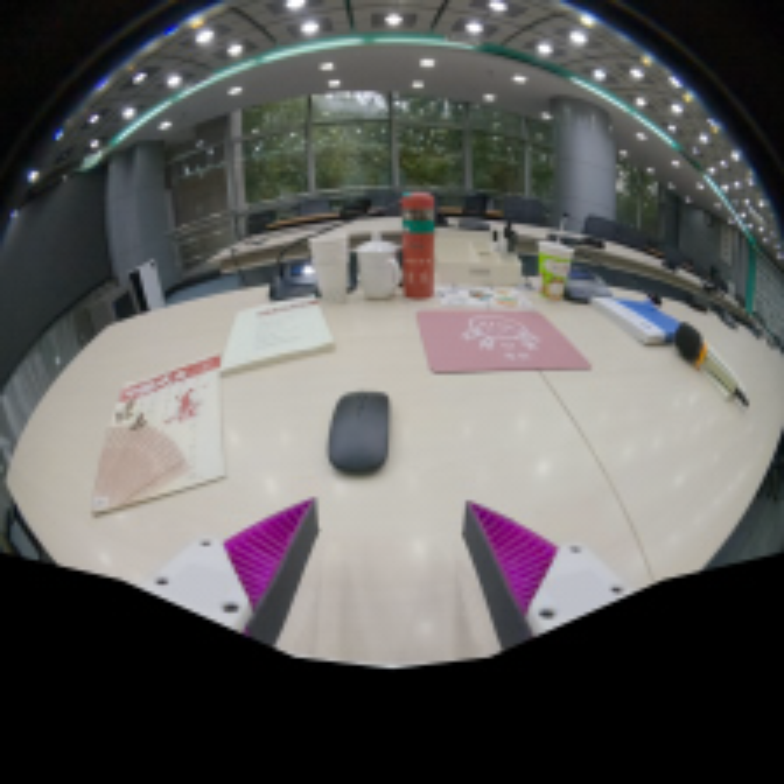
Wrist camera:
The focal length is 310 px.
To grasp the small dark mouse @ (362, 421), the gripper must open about 5.3 cm.
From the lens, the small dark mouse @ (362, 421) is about 29.4 cm away.
